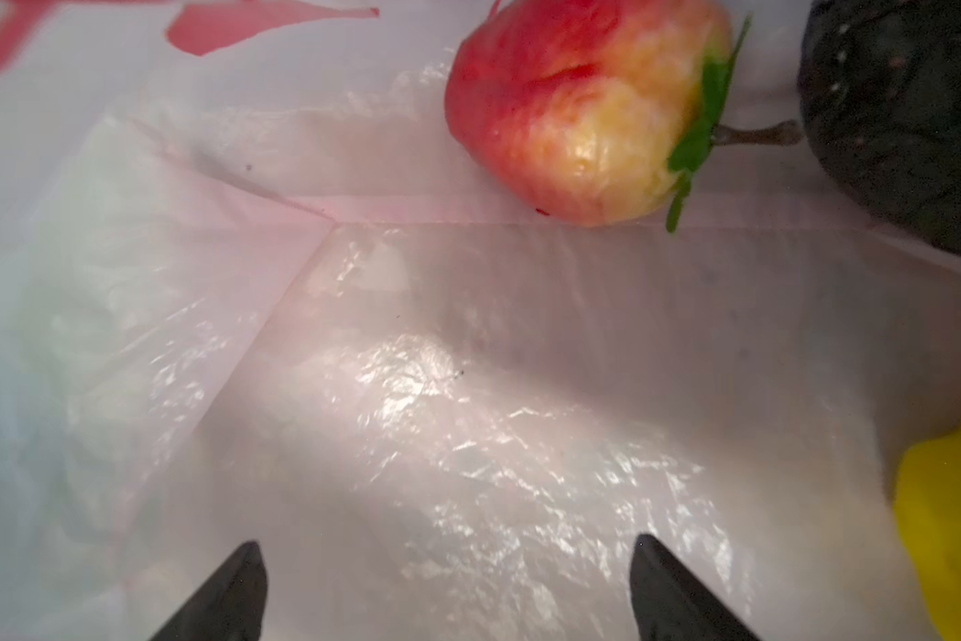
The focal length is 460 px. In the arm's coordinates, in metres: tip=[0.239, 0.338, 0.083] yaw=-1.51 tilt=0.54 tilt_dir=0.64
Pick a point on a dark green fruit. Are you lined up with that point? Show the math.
Dark green fruit: pixel (939, 81)
Where the gripper would land: (497, 446)
Error right in the image ≈ 0.091 m
Error up in the image ≈ 0.090 m
Image right, in the arm's axes = (cos(yaw), sin(yaw)) = (cos(-1.51), sin(-1.51)) = (0.061, -0.998)
Image up, in the arm's axes = (-sin(yaw), cos(yaw)) = (0.998, 0.061)
Move = error right × image right + error up × image up = 0.091 × (0.061, -0.998) + 0.090 × (0.998, 0.061) = (0.095, -0.085) m
Goal = tip + move = (0.239, 0.338) + (0.095, -0.085) = (0.334, 0.253) m
Length of the move = √(0.095² + (-0.085)²) = 0.127 m
Lined up (within 0.02 m)? 0.127 ≥ 0.02, so no
